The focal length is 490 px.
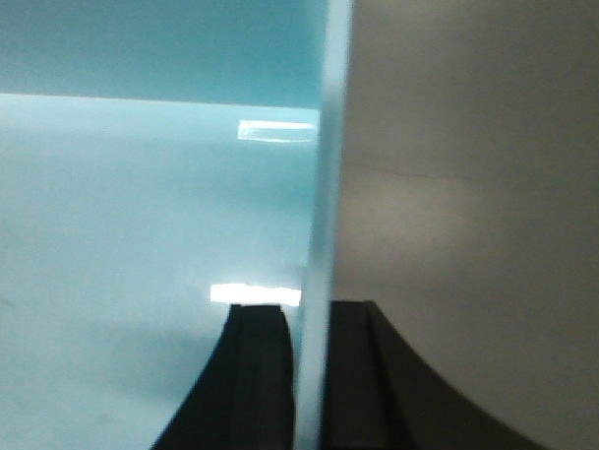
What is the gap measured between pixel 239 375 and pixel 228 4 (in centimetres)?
11.2

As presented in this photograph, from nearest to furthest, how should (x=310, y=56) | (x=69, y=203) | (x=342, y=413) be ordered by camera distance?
(x=342, y=413), (x=310, y=56), (x=69, y=203)

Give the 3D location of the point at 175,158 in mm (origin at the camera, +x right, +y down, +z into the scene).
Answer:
(-54, -29, 211)

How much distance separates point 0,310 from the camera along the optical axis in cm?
20.9

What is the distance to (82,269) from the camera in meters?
0.20

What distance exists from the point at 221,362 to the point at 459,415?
41 mm

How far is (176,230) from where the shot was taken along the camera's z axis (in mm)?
207

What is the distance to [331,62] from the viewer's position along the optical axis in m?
0.09

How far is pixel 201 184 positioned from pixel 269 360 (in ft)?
0.43

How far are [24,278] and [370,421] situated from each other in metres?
0.18

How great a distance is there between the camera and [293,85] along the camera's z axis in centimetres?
18.7

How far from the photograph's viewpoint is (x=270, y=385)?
0.270ft

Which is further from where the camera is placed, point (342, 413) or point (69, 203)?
point (69, 203)

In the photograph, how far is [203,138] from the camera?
212 millimetres

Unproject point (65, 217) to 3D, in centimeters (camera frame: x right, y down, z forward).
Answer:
(-9.8, -0.3, 20.4)

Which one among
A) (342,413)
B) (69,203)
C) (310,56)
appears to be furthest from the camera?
(69,203)

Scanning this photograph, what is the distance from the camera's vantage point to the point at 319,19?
0.489 feet

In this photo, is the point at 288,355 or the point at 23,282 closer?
the point at 288,355

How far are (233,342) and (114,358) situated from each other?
13.1cm

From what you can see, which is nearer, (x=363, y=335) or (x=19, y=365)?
(x=363, y=335)

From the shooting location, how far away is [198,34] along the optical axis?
16.0 cm

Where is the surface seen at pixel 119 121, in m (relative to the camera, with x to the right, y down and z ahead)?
(-0.080, -0.046, 0.215)
